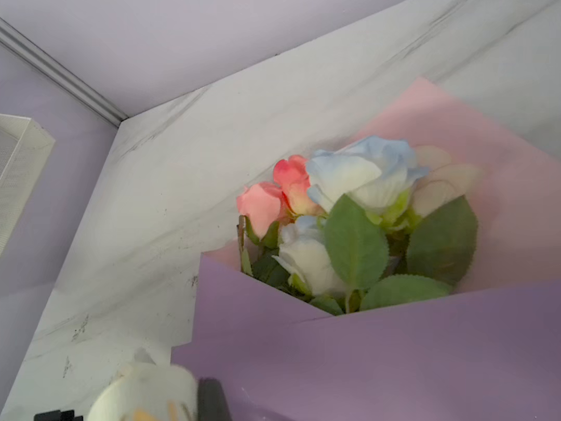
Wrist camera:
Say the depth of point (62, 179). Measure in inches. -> Close to 26.2in.
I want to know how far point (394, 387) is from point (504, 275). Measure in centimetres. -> roughly 9.9cm
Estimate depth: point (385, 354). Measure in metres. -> Approximately 0.227m.
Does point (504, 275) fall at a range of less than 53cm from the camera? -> Yes
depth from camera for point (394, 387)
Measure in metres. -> The depth is 0.223m.
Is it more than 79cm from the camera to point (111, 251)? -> No
